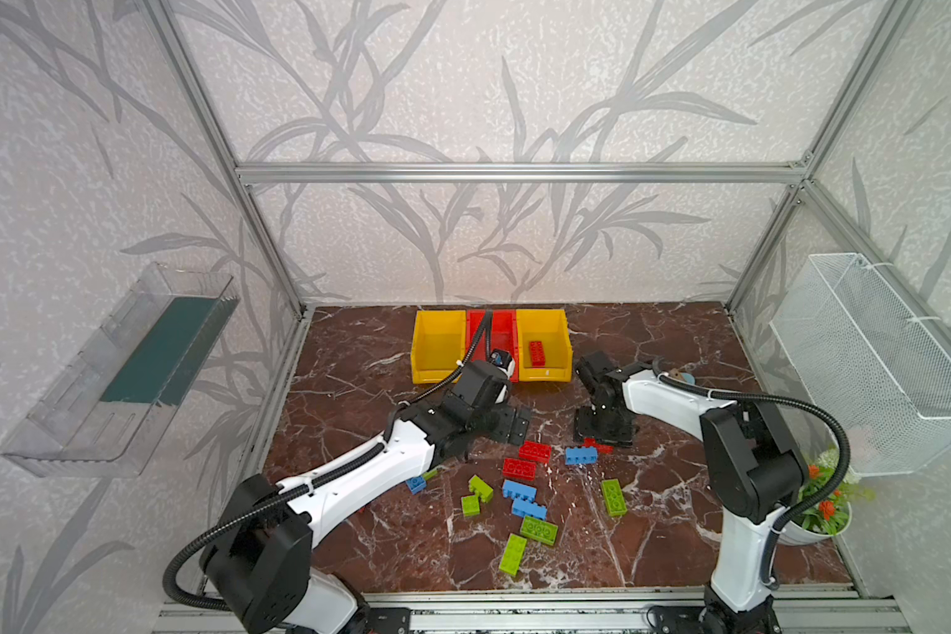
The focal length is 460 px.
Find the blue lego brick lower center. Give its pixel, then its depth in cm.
(526, 507), 86.3 cm
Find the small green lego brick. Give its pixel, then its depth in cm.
(470, 506), 87.4 cm
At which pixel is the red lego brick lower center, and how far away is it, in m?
(523, 470), 0.918 m
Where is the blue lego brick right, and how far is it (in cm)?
(583, 455), 93.5 cm
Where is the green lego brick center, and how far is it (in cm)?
(476, 485), 88.9 cm
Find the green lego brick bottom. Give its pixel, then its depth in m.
(516, 545), 0.825 m
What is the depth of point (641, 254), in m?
1.157
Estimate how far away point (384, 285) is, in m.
1.225
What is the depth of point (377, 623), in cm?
74.6
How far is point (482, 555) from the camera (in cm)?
83.3
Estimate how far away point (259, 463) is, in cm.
96.8
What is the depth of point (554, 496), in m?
0.904
